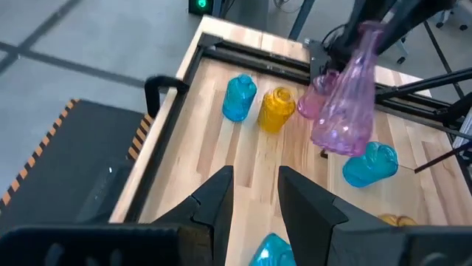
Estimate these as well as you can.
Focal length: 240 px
The yellow vase at column 277, row 108: how far in front of the fingers, along the direction the hand points? In metres, please. A rough figure will do.
0.39
gripper to the yellow vase at column 277, row 108: go left or go right?
right
